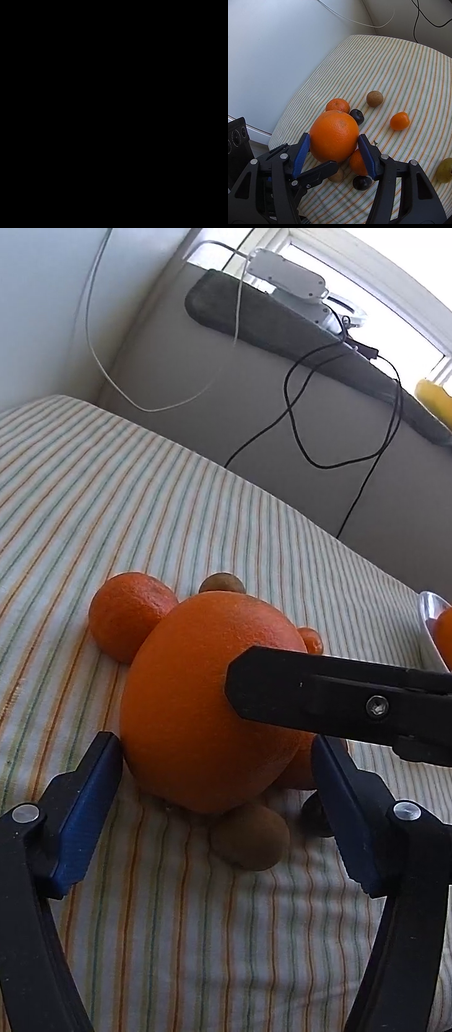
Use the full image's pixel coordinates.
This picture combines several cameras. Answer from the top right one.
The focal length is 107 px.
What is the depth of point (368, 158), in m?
0.08
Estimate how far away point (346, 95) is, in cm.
18.9
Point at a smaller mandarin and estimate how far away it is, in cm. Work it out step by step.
Location: (338, 105)
Edges: (326, 104), (349, 106)
Apparent span = sqrt((349 - 326)^2 + (106 - 104)^2) = 23 px
Physical span ≈ 3.5 cm
Distance from the camera = focal length * physical span / apparent span = 107 * 3.5 / 23 = 16.3 cm
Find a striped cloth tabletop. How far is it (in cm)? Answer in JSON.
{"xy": [409, 77], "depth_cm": 13.6}
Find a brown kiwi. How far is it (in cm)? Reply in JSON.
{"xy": [374, 98], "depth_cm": 13.8}
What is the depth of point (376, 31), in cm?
36.0
